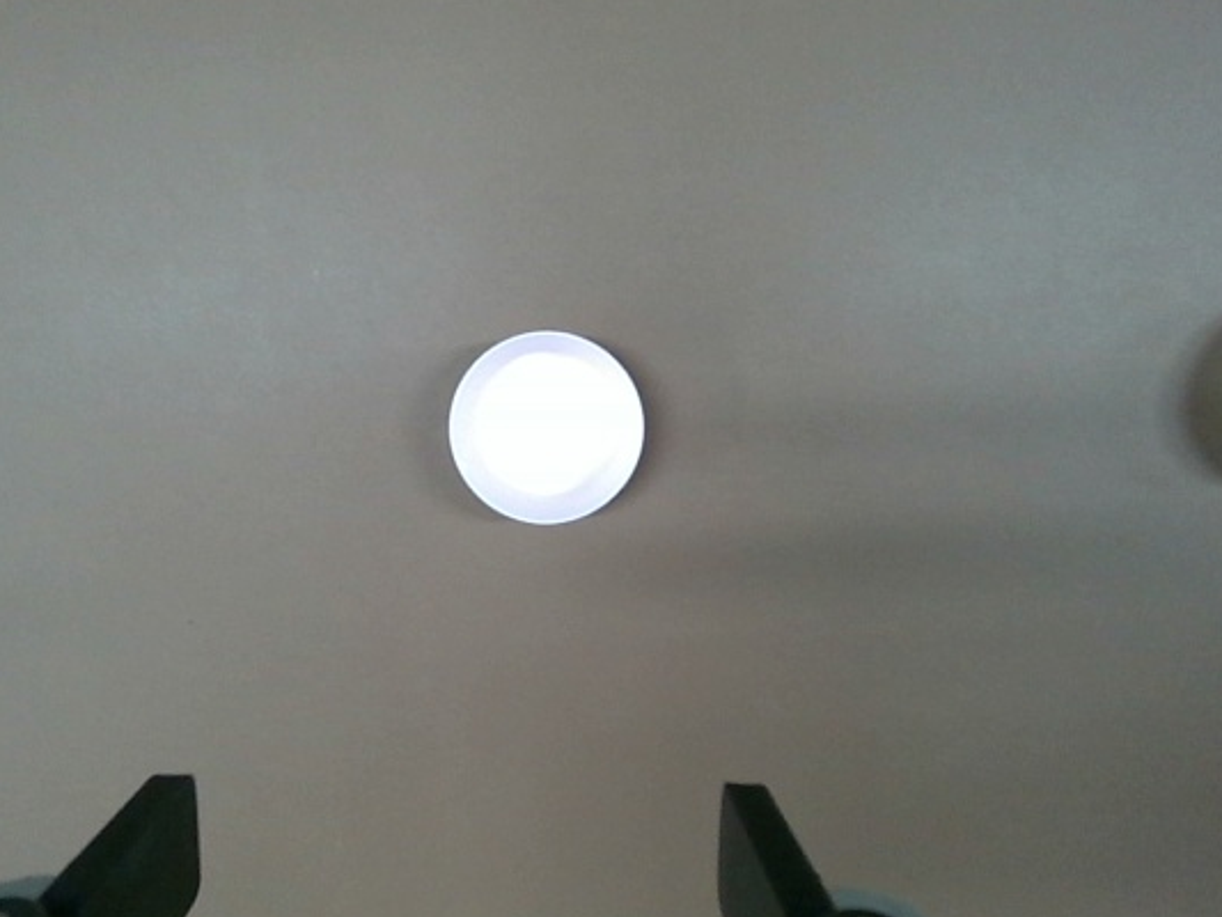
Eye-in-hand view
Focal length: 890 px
Operator: Could you tell me whether the white bowl @ (x=546, y=427) would fit into a gap 10 inches wide?
Robot: Yes
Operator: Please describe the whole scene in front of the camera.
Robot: A round white object, which looks like a small dish or lid, sits on a plain grey-brown surface. Two dark gripper fingers show at the bottom of the view, and part of a dark rounded shape or shadow is visible at the right edge.
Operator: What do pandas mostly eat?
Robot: Mostly bamboo
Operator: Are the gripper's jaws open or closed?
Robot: The gripper's jaws are open, with a wide gap between them.
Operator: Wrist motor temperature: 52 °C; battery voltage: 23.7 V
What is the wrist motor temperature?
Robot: The wrist motor temperature is 52 °C.
Operator: Let me know the depth of the white bowl @ (x=546, y=427).
Robot: 23.2 inches
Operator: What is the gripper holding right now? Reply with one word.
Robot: Nothing
